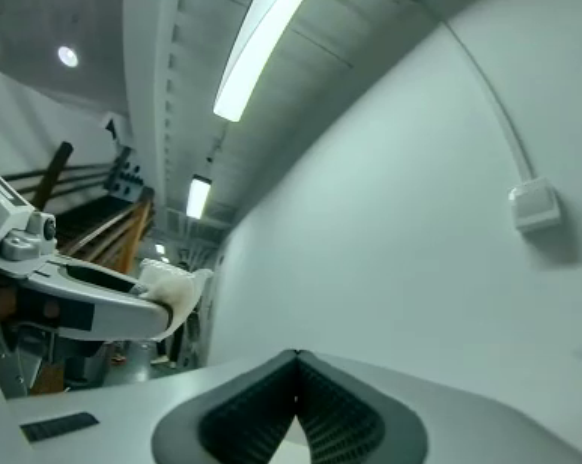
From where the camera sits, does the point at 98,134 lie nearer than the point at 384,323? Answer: no
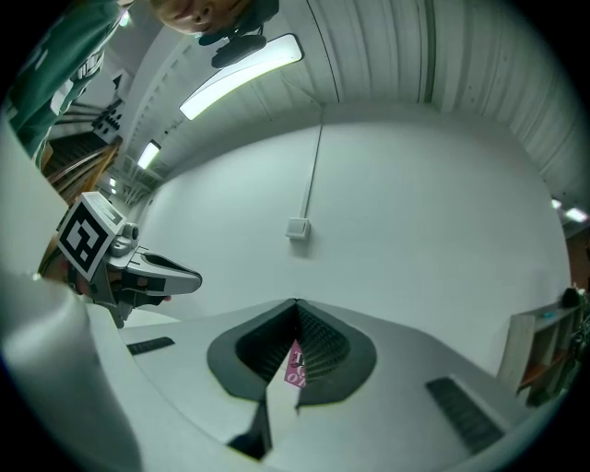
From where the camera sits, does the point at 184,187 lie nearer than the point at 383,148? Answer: no
